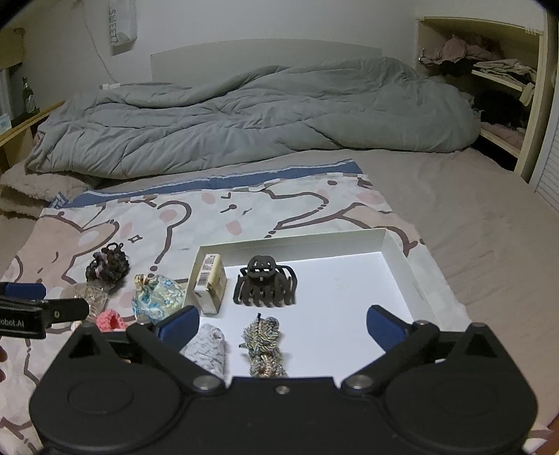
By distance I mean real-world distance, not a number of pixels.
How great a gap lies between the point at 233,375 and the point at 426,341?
0.28 m

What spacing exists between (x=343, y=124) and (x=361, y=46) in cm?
67.5

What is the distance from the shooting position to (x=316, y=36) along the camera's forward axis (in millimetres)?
964

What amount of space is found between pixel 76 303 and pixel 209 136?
0.70 metres

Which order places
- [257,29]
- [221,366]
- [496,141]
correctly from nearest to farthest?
[221,366]
[496,141]
[257,29]

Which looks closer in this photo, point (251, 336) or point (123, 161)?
point (251, 336)

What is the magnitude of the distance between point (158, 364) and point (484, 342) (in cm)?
10.5

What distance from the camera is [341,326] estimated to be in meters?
0.34

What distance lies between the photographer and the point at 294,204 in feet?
1.84

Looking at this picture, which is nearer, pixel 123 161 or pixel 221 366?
pixel 221 366

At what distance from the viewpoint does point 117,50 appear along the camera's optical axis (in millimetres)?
808

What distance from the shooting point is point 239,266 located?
1.415ft

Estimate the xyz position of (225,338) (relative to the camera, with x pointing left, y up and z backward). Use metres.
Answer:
(0.081, -0.128, -0.331)

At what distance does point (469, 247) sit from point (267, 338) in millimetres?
460

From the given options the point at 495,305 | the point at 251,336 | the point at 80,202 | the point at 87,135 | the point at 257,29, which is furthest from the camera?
the point at 257,29

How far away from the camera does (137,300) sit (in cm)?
34.6

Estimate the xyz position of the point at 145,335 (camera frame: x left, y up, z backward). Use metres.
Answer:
(0.046, -0.030, -0.074)

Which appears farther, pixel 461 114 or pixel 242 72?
pixel 242 72

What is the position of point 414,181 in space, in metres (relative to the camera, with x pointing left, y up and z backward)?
(-0.370, 0.177, -0.661)

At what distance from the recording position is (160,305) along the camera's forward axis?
1.117 feet

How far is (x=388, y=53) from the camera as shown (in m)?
1.04

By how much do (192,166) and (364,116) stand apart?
0.61 m

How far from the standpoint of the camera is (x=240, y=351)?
316 mm
